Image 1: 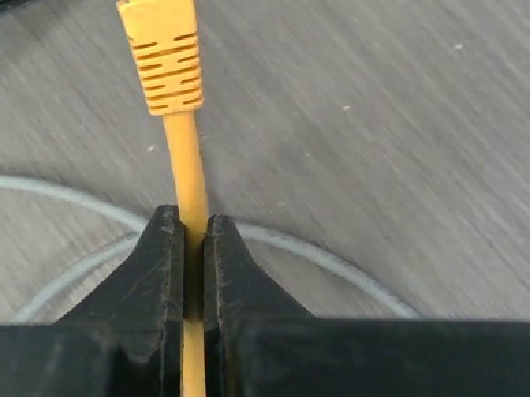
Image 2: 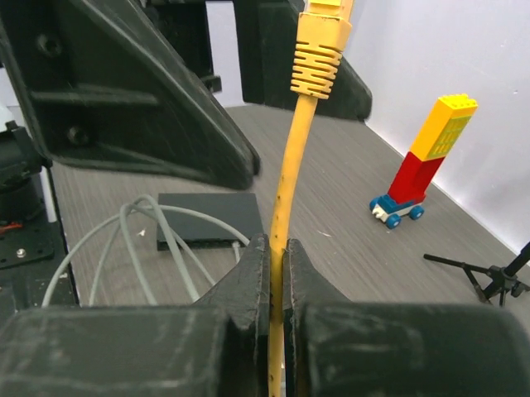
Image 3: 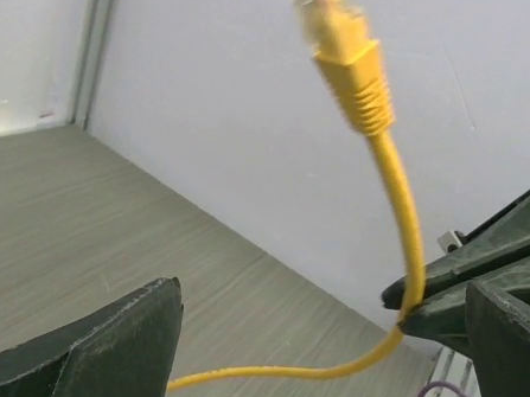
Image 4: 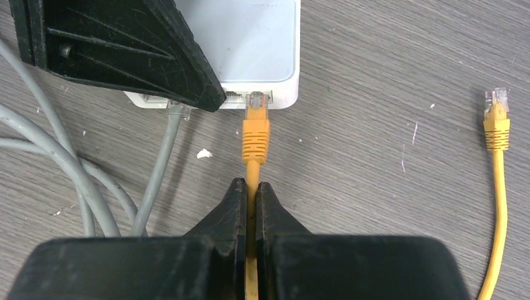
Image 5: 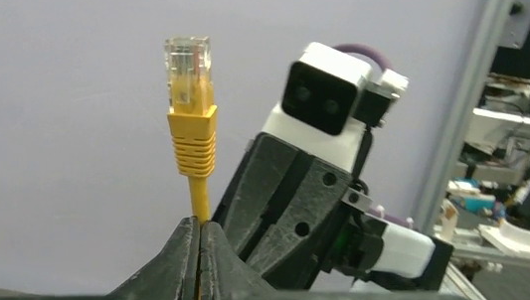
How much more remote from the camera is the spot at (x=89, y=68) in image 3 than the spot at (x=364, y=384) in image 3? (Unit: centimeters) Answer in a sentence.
The camera's distance to the spot at (x=89, y=68) in image 3 is greater than its distance to the spot at (x=364, y=384) in image 3 by 27.8 centimeters.

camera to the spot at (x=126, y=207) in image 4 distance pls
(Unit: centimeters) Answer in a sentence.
In camera coordinates, the spot at (x=126, y=207) in image 4 has a depth of 19.0 centimeters.

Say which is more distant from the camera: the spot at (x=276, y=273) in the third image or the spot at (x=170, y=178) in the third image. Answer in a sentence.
Looking at the spot at (x=276, y=273) in the third image and the spot at (x=170, y=178) in the third image, the one further back is the spot at (x=170, y=178) in the third image.

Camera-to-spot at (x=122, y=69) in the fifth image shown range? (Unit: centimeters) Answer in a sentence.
The depth of the spot at (x=122, y=69) in the fifth image shown is 63.5 centimeters.

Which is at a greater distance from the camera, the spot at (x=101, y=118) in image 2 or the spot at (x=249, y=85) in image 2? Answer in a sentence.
Between the spot at (x=101, y=118) in image 2 and the spot at (x=249, y=85) in image 2, the one lying at greater depth is the spot at (x=249, y=85) in image 2.

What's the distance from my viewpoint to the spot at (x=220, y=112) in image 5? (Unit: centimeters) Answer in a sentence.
Seen from the camera, the spot at (x=220, y=112) in image 5 lies at a depth of 66.4 centimeters.

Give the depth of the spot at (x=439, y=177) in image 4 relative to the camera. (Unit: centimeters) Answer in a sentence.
Relative to the camera, the spot at (x=439, y=177) in image 4 sits at a depth of 21.4 centimeters.

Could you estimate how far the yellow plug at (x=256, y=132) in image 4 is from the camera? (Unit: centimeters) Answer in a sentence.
The depth of the yellow plug at (x=256, y=132) in image 4 is 14.0 centimeters.

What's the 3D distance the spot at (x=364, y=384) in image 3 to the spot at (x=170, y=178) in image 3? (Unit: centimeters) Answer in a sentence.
The estimated distance from the spot at (x=170, y=178) in image 3 to the spot at (x=364, y=384) in image 3 is 46.6 centimeters.

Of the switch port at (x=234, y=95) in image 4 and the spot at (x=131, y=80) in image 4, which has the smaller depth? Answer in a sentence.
When the switch port at (x=234, y=95) in image 4 and the spot at (x=131, y=80) in image 4 are compared by distance to the camera, the closer is the spot at (x=131, y=80) in image 4.

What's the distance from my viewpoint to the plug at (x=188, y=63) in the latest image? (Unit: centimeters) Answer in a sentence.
From the lens, the plug at (x=188, y=63) in the latest image is about 12.1 centimeters away.

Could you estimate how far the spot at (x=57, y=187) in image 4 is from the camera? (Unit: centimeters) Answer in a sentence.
Measured from the camera, the spot at (x=57, y=187) in image 4 is 19.1 centimeters away.

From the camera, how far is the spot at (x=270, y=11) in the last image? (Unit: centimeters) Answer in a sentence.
The camera is separated from the spot at (x=270, y=11) in the last image by 64.0 centimeters.

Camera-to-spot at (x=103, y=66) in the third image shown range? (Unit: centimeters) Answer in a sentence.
The camera is separated from the spot at (x=103, y=66) in the third image shown by 89.6 centimeters.

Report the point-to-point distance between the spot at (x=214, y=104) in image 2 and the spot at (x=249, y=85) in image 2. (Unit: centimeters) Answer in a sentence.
In the real scene, the spot at (x=214, y=104) in image 2 and the spot at (x=249, y=85) in image 2 are separated by 8.9 centimeters, point to point.

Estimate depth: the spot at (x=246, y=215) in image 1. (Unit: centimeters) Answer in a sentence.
Seen from the camera, the spot at (x=246, y=215) in image 1 lies at a depth of 25.4 centimeters.

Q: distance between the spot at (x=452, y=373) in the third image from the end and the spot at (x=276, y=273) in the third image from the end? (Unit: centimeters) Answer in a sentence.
A straight line from the spot at (x=452, y=373) in the third image from the end to the spot at (x=276, y=273) in the third image from the end would be 28.6 centimeters long.

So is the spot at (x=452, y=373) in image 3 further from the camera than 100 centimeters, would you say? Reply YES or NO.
NO

